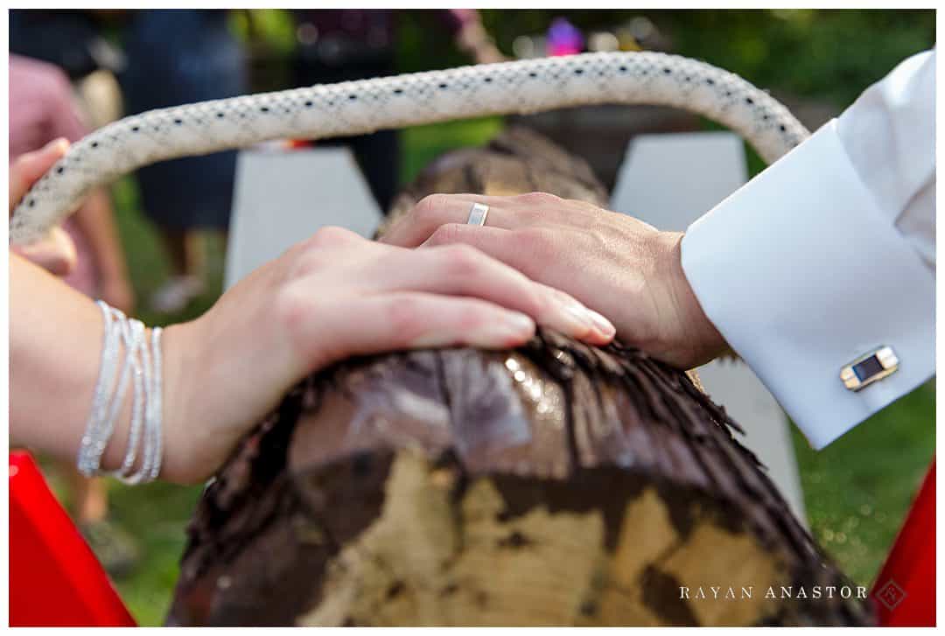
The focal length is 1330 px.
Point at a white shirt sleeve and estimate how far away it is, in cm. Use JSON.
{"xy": [833, 258], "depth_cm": 50.6}
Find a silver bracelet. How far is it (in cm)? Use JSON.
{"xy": [115, 399], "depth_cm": 46.3}
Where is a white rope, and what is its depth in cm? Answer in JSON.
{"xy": [401, 108], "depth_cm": 61.4}
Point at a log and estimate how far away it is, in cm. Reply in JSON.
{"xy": [503, 484], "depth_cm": 40.7}
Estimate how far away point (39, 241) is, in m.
0.640
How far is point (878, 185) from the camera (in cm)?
49.9
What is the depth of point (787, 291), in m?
0.510
